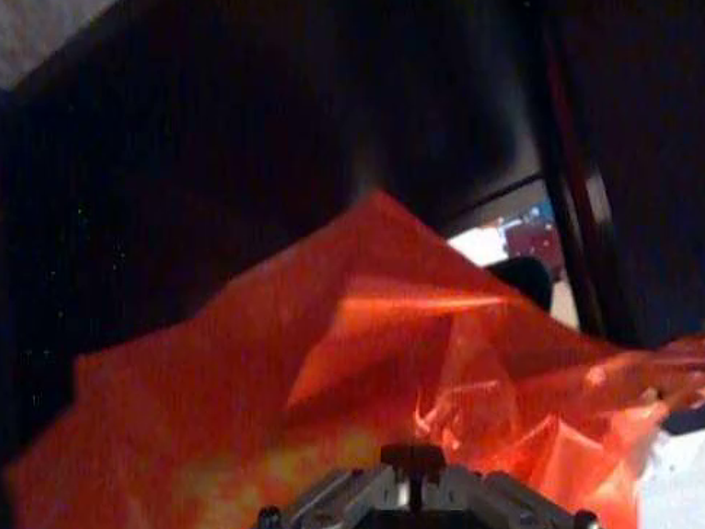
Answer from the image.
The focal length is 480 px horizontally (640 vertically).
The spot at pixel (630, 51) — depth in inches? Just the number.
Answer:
12.2
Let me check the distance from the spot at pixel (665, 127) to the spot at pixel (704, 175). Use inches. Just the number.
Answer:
1.3
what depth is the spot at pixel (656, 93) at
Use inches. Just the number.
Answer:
11.9
